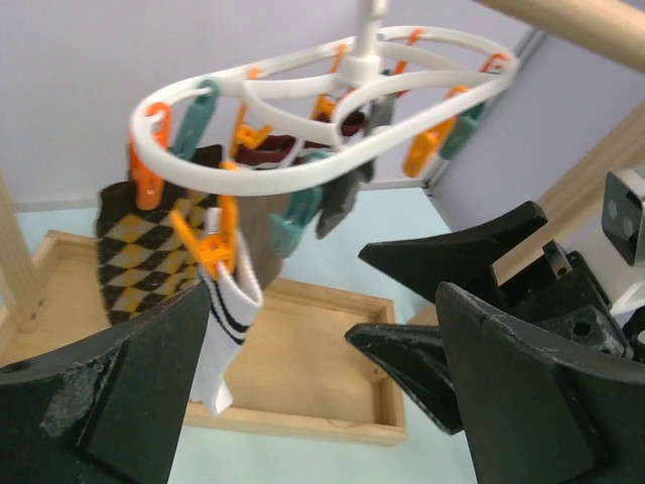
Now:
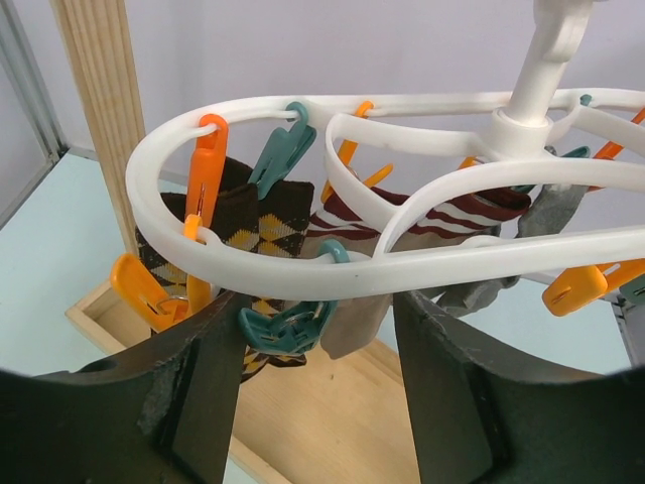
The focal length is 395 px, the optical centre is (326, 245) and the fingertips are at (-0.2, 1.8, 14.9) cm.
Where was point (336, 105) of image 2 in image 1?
[233, 76]
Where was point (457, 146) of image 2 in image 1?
[327, 85]
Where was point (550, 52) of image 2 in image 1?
[372, 14]
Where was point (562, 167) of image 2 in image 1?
[395, 82]
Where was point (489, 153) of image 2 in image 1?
[352, 83]
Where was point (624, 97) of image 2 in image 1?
[400, 31]
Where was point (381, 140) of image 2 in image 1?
[281, 92]
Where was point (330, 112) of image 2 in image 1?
[234, 81]
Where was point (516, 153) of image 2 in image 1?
[368, 79]
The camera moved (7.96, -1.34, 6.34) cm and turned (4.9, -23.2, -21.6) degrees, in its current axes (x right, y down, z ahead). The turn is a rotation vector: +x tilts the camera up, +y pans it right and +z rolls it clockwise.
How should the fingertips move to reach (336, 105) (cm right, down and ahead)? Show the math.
Match in image 1: (233, 76)
Lens distortion: small
With the camera's turn undone = (233, 76) rotated by (-4.9, 23.2, 21.6) degrees = (454, 120)
Parallax in x = 454 - 336 = 118 px
Pixels from centre = 454 - 326 = 128 px
Depth = (focal length · move right - pixels from centre · move ahead) / parallax = (395 · 7.96 - 128 · 6.34) / 118 = (3144.2 - 811.52) / 118 = 2332.68 / 118 = 19.8 cm
Right of the camera = (x - centre x) · depth / focal length = (336 - 326) · 19.8 / 395 = 0.5 cm
Down from the camera = (y - centre y) · depth / focal length = (105 - 245) · 19.8 / 395 = -7.0 cm
Offset = (right, down, depth) - fingertips = (0.5, -7.0, 19.8) - (-0.2, 1.8, 14.9) = (0.7, -8.8, 4.9) cm
Would the fingertips close on that exact spot? no
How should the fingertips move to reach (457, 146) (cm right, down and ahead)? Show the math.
Match in image 1: (327, 85)
Lens distortion: small
With the camera's turn undone = (327, 85) rotated by (-4.9, 23.2, 21.6) degrees = (551, 151)
Parallax in x = 551 - 457 = 94 px
Pixels from centre = 551 - 326 = 225 px
Depth = (focal length · move right - pixels from centre · move ahead) / parallax = (395 · 7.96 - 225 · 6.34) / 94 = (3144.2 - 1426.5) / 94 = 1717.7 / 94 = 18.3 cm
Right of the camera = (x - centre x) · depth / focal length = (457 - 326) · 18.3 / 395 = 6.1 cm
Down from the camera = (y - centre y) · depth / focal length = (146 - 245) · 18.3 / 395 = -4.6 cm
Offset = (right, down, depth) - fingertips = (6.1, -4.6, 18.3) - (-0.2, 1.8, 14.9) = (6.3, -6.4, 3.4) cm
Would the fingertips close on that exact spot? no
